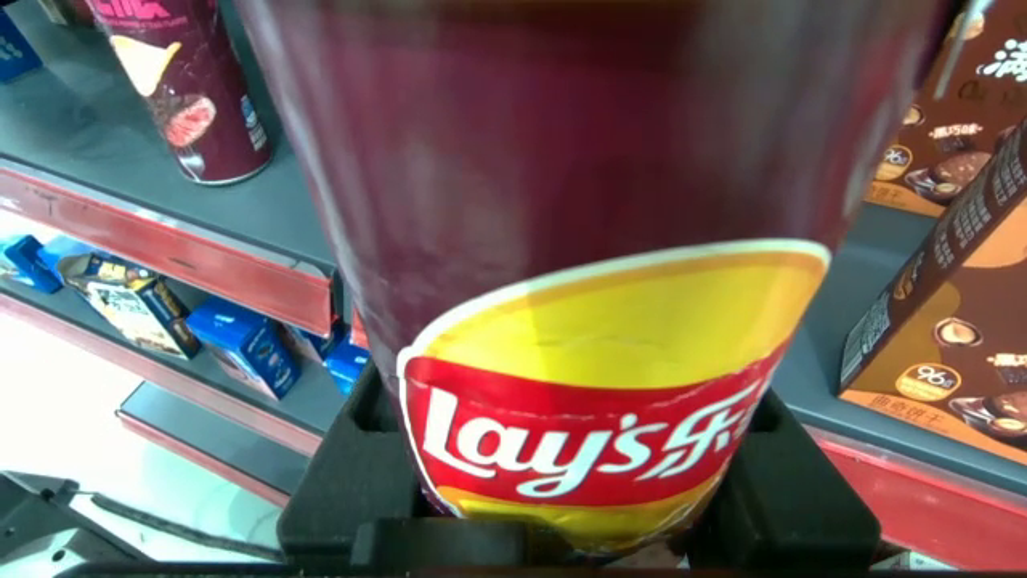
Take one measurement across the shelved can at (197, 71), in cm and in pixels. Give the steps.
Actual size ~ 6.0 cm
Endpoints: (147, 101), (233, 51)
Apparent size = sqrt((233 - 147)**2 + (101 - 51)**2) = 99 px
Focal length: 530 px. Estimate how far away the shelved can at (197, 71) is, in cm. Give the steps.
Distance = focal length * actual size / apparent size = 530 * 6.0 / 99 = 32.1 cm
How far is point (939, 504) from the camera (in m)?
0.22
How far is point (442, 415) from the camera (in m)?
0.06
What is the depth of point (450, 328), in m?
0.05
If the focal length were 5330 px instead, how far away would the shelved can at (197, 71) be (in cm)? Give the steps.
Distance = focal length * actual size / apparent size = 5330 * 6.0 / 99 = 323.0 cm
